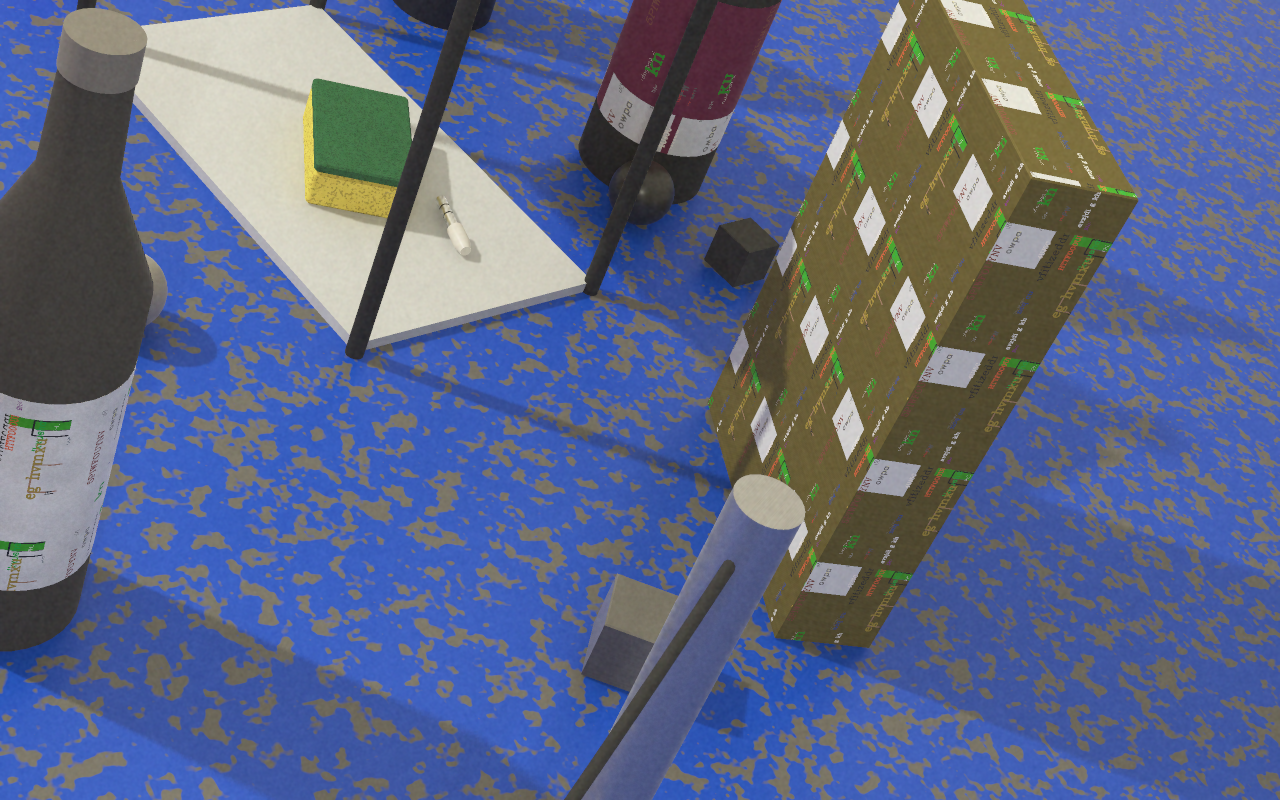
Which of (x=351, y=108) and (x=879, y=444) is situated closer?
(x=879, y=444)

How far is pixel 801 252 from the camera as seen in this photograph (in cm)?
110.1

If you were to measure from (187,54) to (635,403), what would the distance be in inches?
14.71

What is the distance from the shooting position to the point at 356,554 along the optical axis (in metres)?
1.009

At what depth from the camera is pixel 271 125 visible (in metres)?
1.250

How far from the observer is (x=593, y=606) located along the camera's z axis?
3.406ft

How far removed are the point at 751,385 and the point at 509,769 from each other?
0.975 ft

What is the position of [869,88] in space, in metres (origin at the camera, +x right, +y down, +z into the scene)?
(0.119, -0.162, 1.048)

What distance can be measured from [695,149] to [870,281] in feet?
1.094

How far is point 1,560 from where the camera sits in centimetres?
85.3

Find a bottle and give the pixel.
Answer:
[67, 326]

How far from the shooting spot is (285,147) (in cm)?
123.8

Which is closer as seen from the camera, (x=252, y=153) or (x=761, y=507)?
(x=761, y=507)

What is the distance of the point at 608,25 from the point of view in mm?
1506

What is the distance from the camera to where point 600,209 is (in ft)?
4.320

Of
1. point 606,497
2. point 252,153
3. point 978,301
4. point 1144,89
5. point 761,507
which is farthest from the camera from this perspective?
point 1144,89

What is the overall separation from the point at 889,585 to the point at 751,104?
21.31 inches

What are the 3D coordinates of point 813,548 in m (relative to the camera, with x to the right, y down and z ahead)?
(0.089, 0.076, 1.036)
